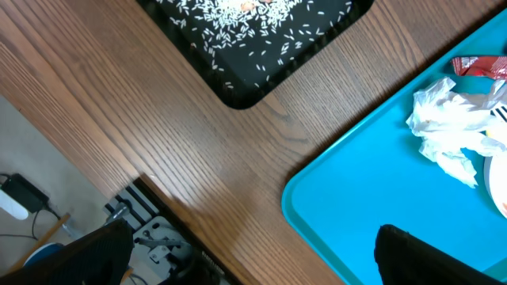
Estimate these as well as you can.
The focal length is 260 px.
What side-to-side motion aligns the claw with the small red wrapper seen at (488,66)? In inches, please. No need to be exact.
Roughly 10 in right.
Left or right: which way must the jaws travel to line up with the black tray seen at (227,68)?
Easy: left.
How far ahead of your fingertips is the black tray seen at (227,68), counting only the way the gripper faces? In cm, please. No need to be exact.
The black tray seen at (227,68): 23 cm.
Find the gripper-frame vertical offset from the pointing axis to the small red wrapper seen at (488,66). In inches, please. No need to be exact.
The gripper should go 1 in up.
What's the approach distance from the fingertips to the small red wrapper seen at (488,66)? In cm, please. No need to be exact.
Around 22 cm to go.
